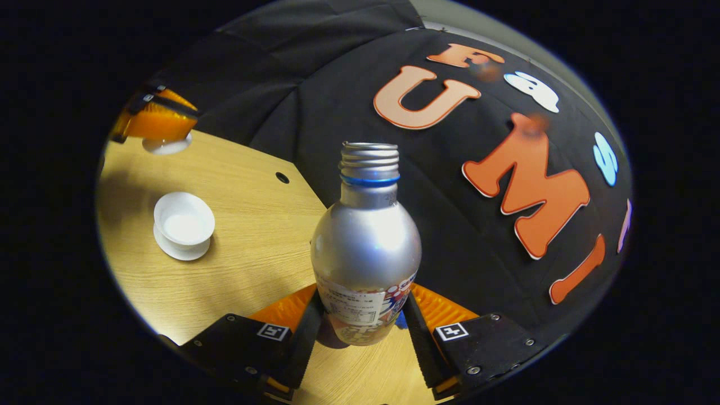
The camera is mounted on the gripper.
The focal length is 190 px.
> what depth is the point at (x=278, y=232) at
Around 28.7 cm
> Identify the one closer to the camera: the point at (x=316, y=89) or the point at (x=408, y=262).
The point at (x=408, y=262)
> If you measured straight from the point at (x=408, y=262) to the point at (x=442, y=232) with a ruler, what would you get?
Around 32.3 cm
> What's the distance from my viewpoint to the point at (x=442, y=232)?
Around 35.8 cm
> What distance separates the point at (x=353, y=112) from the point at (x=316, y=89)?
Around 18.5 cm
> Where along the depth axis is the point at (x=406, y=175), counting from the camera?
Around 39.8 cm
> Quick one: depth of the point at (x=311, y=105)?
Around 50.3 cm
